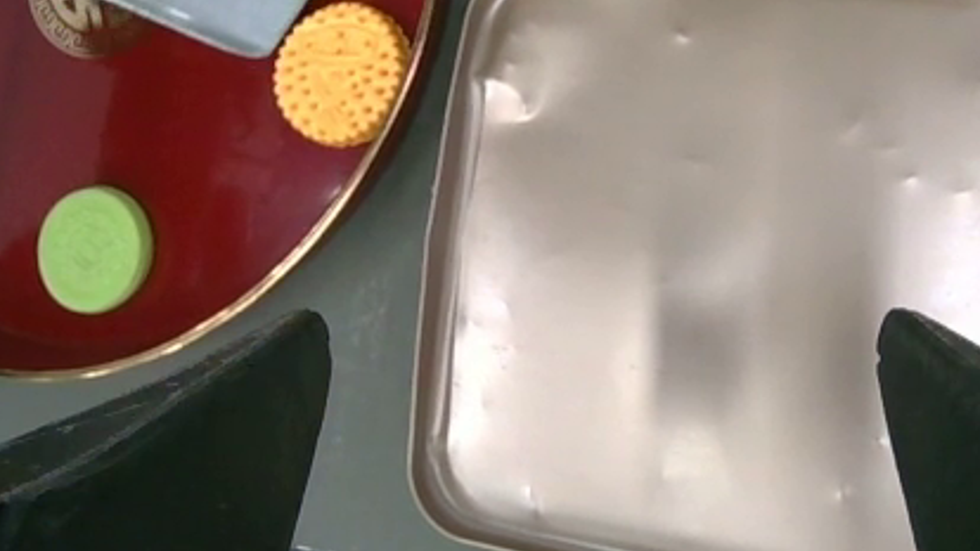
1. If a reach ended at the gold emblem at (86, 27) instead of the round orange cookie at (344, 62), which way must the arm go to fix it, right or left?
Right.
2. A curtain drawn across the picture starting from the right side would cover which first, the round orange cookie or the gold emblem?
The round orange cookie.
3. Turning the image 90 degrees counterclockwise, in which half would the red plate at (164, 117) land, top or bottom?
Bottom.
